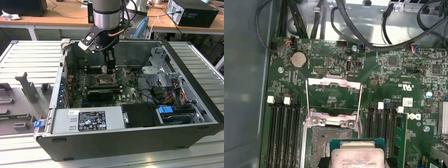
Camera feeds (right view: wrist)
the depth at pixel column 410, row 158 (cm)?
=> I'd estimate 23.8 centimeters.
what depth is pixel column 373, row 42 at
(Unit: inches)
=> Pixel column 373, row 42 sits about 10.6 inches away.
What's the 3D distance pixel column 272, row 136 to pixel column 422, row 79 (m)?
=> approx 0.208 meters
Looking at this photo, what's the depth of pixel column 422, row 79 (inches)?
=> Roughly 9.7 inches from the viewpoint.
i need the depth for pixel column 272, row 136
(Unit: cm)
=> 24.9 centimeters from the camera.
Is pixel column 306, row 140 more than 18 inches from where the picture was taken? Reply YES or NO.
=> NO.
